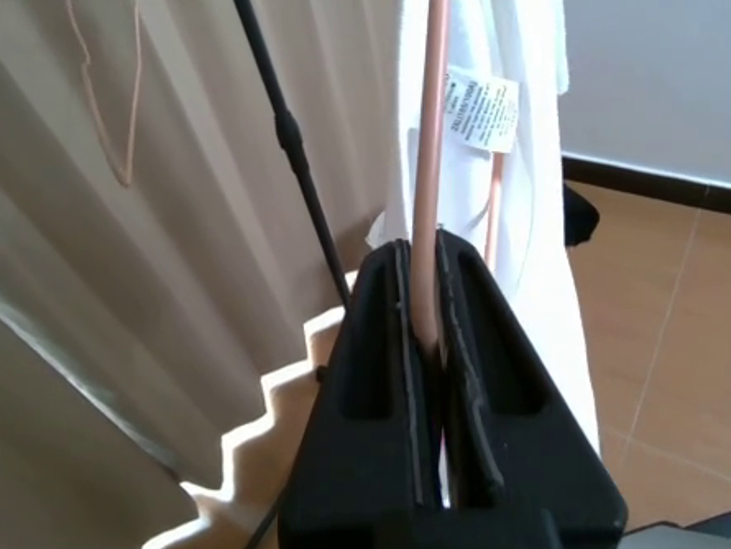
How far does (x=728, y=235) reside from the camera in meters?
1.522

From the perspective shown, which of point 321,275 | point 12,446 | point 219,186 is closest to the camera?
point 12,446

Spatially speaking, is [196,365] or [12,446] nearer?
[12,446]

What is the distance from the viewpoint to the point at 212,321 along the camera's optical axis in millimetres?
1191

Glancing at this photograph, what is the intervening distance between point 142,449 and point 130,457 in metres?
0.025

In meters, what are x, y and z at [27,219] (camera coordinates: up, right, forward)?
(0.082, -0.503, 0.810)

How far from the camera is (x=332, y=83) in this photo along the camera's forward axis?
4.097 ft

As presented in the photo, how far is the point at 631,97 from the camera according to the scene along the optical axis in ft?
4.999

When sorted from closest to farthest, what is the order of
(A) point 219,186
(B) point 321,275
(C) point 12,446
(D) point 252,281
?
(C) point 12,446
(A) point 219,186
(D) point 252,281
(B) point 321,275

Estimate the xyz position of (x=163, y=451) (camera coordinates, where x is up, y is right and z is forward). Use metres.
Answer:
(-0.367, -0.419, 1.126)

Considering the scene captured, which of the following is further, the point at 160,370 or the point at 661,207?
the point at 661,207

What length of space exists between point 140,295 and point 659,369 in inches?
46.85

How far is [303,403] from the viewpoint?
1.438 m

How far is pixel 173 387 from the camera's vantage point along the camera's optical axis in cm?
115.5

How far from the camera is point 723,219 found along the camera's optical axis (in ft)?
5.142

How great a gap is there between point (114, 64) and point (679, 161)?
1.510 m

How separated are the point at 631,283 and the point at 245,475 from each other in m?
1.156

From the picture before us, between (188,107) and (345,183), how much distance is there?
0.572 metres

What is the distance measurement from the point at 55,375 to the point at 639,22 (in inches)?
60.95

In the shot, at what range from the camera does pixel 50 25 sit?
736 mm

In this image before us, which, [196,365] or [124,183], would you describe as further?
[196,365]

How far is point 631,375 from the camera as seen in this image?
1303mm

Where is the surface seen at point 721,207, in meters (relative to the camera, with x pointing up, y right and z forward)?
(0.198, 1.061, 1.563)
